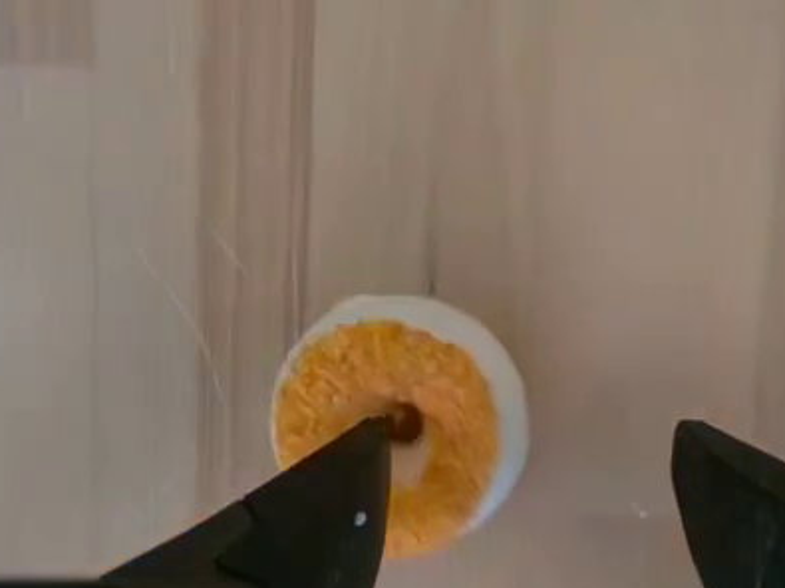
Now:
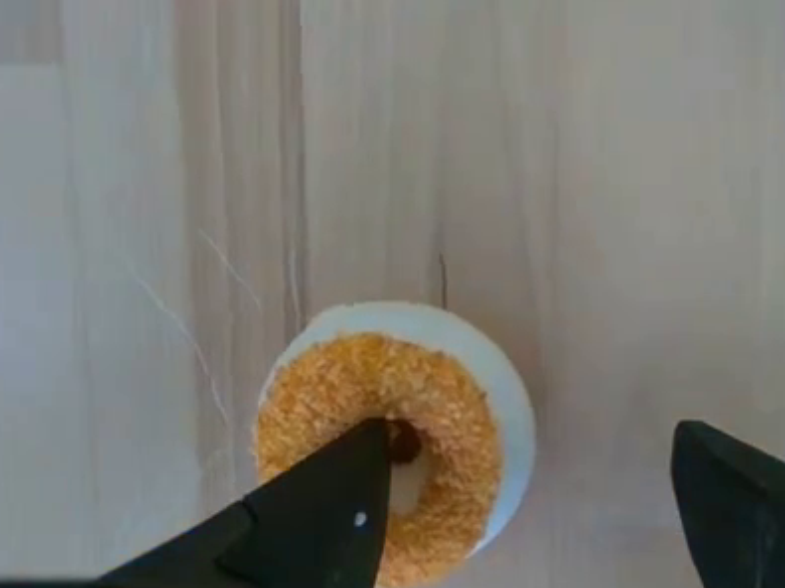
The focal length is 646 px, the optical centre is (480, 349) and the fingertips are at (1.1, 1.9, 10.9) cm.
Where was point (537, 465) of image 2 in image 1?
[530, 452]
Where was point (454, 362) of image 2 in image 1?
[462, 352]
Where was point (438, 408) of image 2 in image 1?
[446, 393]
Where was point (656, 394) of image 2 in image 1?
[629, 388]
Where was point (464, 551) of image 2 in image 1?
[458, 528]
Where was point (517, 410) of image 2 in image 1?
[514, 399]
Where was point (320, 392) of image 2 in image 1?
[342, 370]
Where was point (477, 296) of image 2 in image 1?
[470, 293]
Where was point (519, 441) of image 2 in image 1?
[515, 429]
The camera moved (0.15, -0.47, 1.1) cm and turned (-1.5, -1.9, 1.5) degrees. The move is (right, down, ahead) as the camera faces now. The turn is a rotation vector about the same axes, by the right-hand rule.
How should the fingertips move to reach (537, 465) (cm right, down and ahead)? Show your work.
In image 1: (530, 452)
Lens distortion: small
With the camera's turn undone = (530, 452) rotated by (1.5, 1.9, -1.5) degrees = (554, 433)
Parallax in y = 433 − 465 = -32 px
Pixels from centre = 433 − 349 = 84 px
Depth = (focal length × move down − pixels from centre × move ahead) ÷ parallax = (646 × (-0.47) − 84 × 1.1) ÷ (-32) = (-303.62 − 92.4) ÷ (-32) = -396.02 ÷ (-32) = 12.4 cm
Right of the camera = (x − centre x) × depth ÷ focal length = (537 − 480) × 12.4 ÷ 646 = 1.1 cm
Down from the camera = (y − centre y) × depth ÷ focal length = (465 − 349) × 12.4 ÷ 646 = 2.2 cm
From the fingertips = (right, down, depth) − fingertips = (1.1, 2.2, 12.4) − (1.1, 1.9, 10.9) = (0.0, 0.3, 1.5) cm
Would closing now pinch that exact spot? maybe
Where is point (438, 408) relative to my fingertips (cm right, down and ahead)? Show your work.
In image 1: (446, 393)
Lens distortion: small
With the camera's turn undone = (446, 393) rotated by (1.5, 1.9, -1.5) degrees = (468, 377)
Parallax in y = 377 − 408 = -31 px
Pixels from centre = 377 − 349 = 28 px
Depth = (focal length × move down − pixels from centre × move ahead) ÷ parallax = (646 × (-0.47) − 28 × 1.1) ÷ (-31) = (-303.62 − 30.8) ÷ (-31) = -334.42 ÷ (-31) = 10.8 cm
Right of the camera = (x − centre x) × depth ÷ focal length = (438 − 480) × 10.8 ÷ 646 = -0.7 cm
Down from the camera = (y − centre y) × depth ÷ focal length = (408 − 349) × 10.8 ÷ 646 = 1.0 cm
From the fingertips = (right, down, depth) − fingertips = (-0.7, 1.0, 10.8) − (1.1, 1.9, 10.9) = (-1.8, -0.9, -0.1) cm
Would closing now pinch that exact spot? yes
